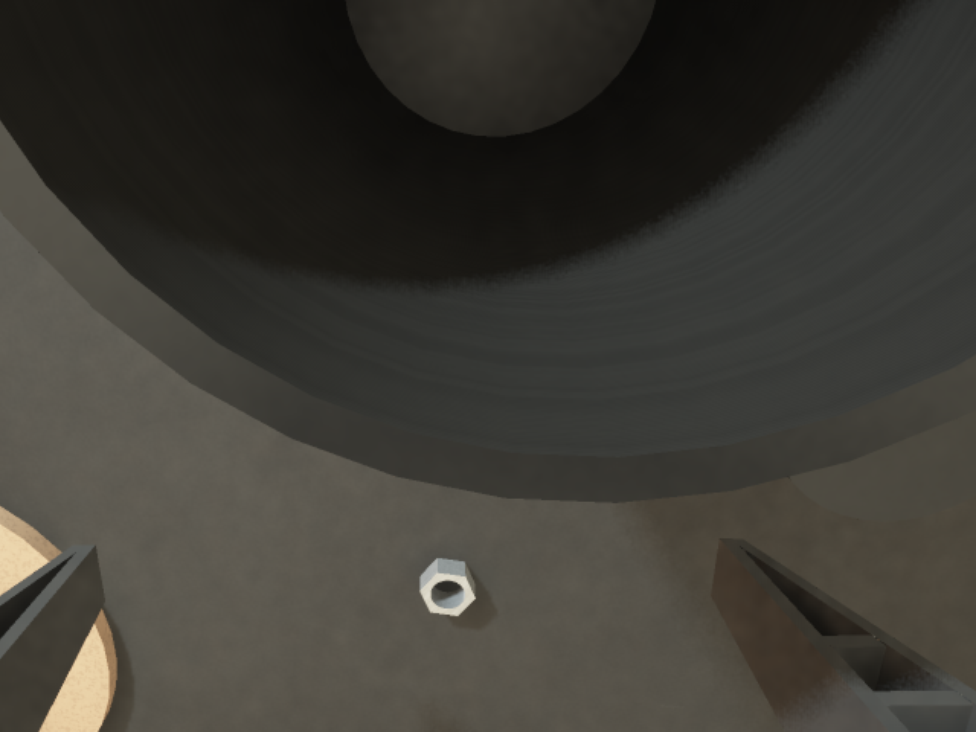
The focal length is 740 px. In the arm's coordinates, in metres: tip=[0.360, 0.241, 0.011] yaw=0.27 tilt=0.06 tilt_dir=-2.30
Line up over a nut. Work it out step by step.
Nut: pixel (447, 598)
Spot straight below the gripper: (417, 419)
Offset right in the picture ≈ 0.005 m
Offset up in the picture ≈ -0.039 m
Picture right, in the arm's axes = (cos(yaw), sin(yaw)) = (cos(0.27), sin(0.27)) = (0.964, 0.267)
Picture up, in the arm's axes = (-sin(yaw), cos(yaw)) = (-0.267, 0.964)
Move = offset right × picture right + offset up × picture up = 0.005 × (0.964, 0.267) + (-0.039) × (-0.267, 0.964) = (0.015, -0.036) m
Target = tip + move = (0.360, 0.241) + (0.015, -0.036) = (0.375, 0.205) m
Length of the move = √(0.015² + (-0.036)²) = 0.039 m
Lined up before moving (within 0.02 m)? 0.039 ≥ 0.02, so no
